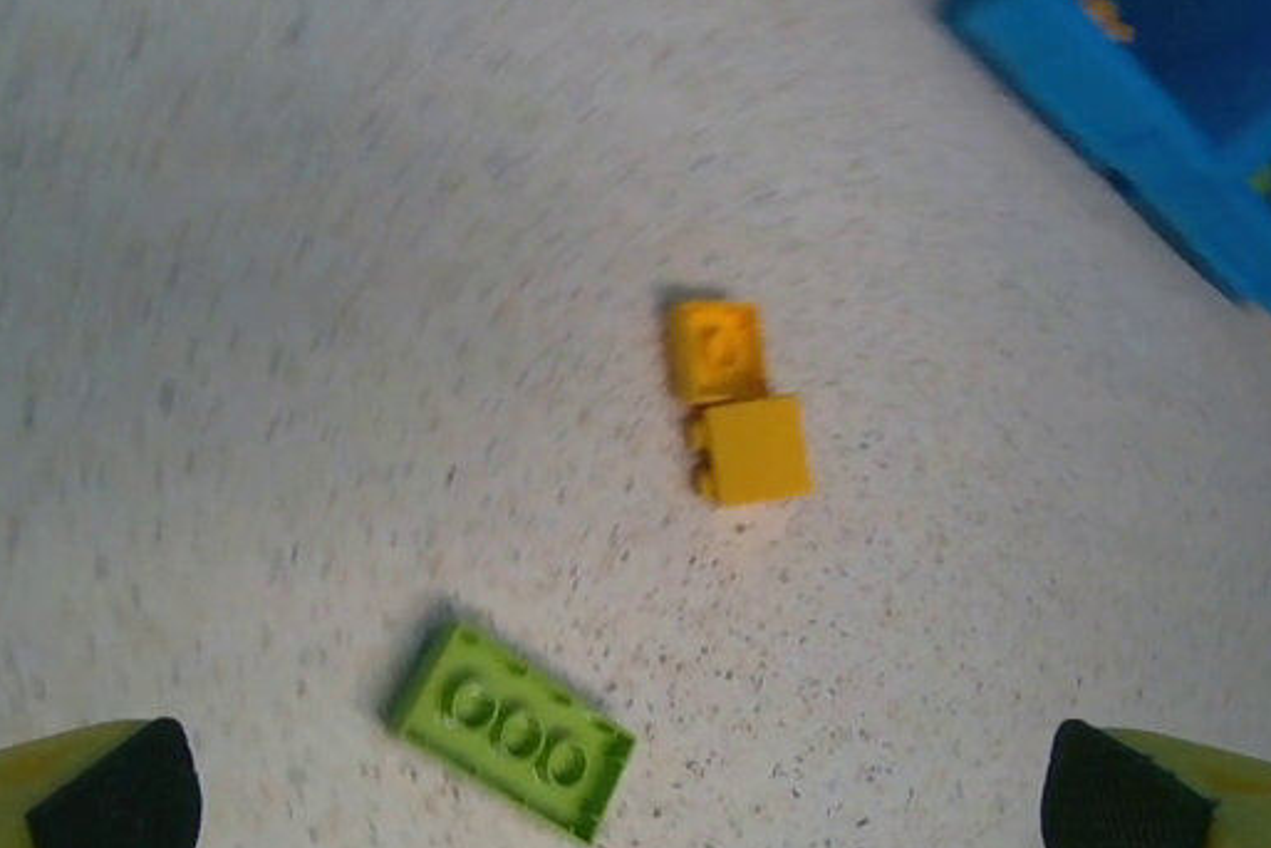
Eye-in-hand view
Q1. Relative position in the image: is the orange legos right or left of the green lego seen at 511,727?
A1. right

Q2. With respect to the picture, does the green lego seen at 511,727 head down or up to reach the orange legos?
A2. up

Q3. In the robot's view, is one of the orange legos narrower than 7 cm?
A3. yes

